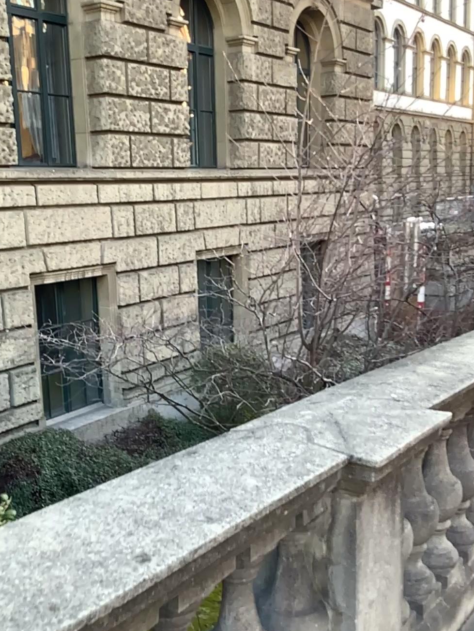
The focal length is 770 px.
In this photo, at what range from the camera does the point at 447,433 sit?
2.91 m

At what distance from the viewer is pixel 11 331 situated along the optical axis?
13.8ft

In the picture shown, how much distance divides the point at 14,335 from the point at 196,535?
123 inches

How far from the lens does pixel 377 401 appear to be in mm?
2254

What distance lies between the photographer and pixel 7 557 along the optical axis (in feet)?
4.00

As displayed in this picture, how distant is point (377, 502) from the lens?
207 cm

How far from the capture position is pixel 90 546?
1.26 metres

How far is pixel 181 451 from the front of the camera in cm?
177

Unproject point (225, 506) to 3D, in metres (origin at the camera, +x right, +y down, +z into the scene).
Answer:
(-0.02, 0.37, 1.47)

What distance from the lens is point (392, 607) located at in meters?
2.14

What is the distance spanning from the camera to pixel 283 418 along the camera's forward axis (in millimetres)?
2061

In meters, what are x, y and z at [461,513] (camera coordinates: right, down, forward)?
(0.90, 0.80, 3.10)

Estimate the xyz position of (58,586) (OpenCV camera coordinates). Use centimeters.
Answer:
(-27, 40, 114)
